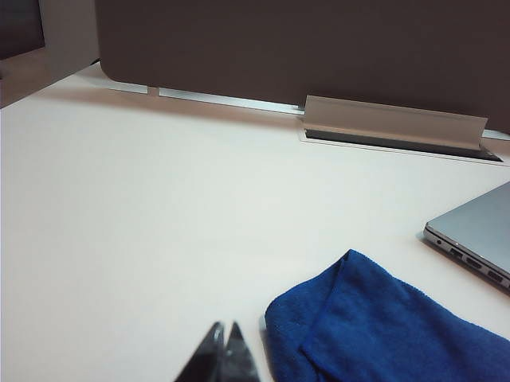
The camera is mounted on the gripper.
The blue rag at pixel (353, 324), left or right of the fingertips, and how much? right 0.080 m
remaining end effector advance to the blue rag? 0.135 m
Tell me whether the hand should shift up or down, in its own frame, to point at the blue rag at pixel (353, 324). down
